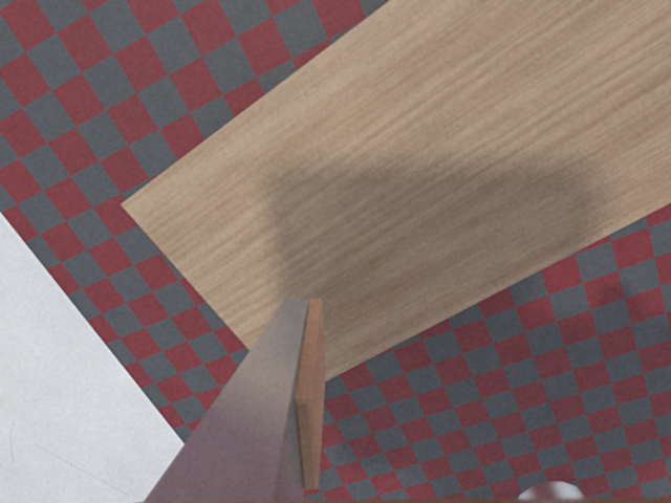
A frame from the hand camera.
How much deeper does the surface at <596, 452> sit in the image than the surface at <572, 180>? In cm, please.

7.8 cm

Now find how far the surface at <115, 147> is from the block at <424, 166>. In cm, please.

9.0 cm

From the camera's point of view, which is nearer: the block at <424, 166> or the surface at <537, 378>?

the block at <424, 166>

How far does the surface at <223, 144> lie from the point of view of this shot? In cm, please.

7.8 cm

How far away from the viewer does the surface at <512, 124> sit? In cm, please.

7.5 cm

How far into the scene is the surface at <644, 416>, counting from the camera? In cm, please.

14.9 cm

